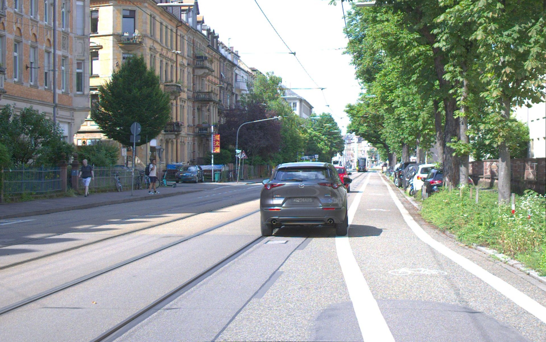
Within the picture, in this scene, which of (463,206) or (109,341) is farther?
(463,206)

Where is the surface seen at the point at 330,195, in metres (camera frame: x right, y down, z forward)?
(1.16, 0.53, 19.08)

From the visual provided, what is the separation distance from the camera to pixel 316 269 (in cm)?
1405

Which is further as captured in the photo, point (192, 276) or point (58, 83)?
point (58, 83)

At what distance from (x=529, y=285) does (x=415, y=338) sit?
449 cm

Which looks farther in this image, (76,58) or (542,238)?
(76,58)

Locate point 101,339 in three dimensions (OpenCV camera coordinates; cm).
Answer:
(-148, 148, 848)

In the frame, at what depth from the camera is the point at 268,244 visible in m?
18.4

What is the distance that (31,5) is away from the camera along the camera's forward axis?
54.2 metres

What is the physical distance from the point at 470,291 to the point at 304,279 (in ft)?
7.37

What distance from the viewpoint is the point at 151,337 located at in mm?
8487

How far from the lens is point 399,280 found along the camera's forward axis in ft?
41.9

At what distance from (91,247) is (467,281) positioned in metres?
7.87

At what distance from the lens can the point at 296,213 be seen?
62.6 feet

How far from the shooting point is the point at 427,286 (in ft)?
39.5

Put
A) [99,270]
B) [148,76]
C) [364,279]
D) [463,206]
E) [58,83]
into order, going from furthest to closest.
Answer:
[148,76] → [58,83] → [463,206] → [99,270] → [364,279]

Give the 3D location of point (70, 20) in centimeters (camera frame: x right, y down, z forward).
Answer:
(-1245, -902, 6028)

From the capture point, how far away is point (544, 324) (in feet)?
30.7

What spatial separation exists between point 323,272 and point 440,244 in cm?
555

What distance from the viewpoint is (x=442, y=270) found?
13.9 m

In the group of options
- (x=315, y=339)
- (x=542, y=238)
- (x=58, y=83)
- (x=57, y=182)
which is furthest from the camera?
(x=58, y=83)

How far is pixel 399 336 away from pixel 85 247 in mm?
10384

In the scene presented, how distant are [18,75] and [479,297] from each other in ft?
146
